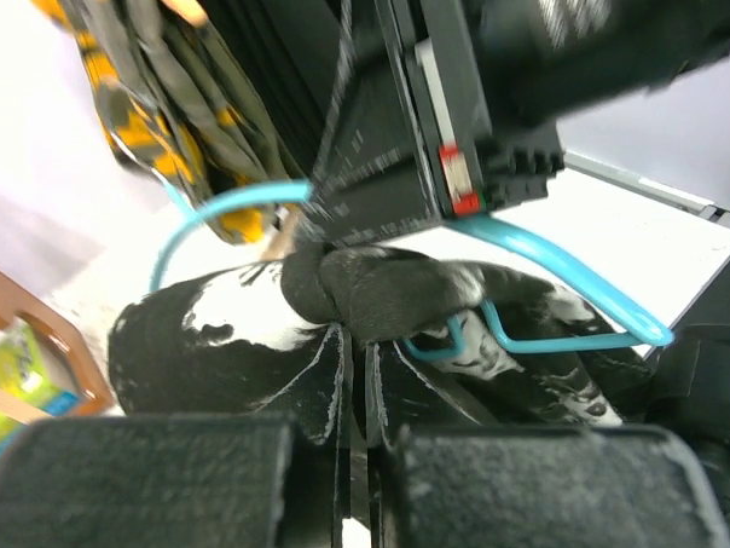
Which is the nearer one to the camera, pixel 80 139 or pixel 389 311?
pixel 389 311

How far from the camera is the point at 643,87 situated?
0.419ft

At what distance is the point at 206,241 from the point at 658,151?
2.011ft

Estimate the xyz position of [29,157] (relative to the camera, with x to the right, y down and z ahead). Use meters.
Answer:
(-0.472, -0.164, 0.662)

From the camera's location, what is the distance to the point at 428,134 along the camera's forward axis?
13.9 cm

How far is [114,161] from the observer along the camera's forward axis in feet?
2.402

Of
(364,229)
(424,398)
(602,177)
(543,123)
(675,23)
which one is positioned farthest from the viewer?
(602,177)

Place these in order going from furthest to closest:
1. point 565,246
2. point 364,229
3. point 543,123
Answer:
point 565,246 > point 364,229 > point 543,123

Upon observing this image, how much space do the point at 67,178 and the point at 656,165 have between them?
0.802m

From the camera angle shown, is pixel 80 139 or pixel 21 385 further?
pixel 80 139

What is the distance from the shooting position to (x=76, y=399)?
56.3 cm

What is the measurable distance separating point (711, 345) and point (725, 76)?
1.053 feet

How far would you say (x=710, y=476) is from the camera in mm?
245

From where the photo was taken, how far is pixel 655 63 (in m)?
0.119

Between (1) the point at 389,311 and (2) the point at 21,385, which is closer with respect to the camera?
(1) the point at 389,311

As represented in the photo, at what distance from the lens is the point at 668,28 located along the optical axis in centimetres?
11.0

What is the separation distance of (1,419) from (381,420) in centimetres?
61.8

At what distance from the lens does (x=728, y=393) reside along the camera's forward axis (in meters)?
0.248

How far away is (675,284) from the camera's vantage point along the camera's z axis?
44.9cm

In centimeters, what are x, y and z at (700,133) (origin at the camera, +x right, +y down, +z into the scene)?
(35.4, -14.8, 49.2)

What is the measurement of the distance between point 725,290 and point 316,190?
0.434m

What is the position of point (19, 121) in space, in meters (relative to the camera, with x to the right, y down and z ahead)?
(-0.467, -0.206, 0.637)

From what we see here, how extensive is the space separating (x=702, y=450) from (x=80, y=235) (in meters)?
0.824
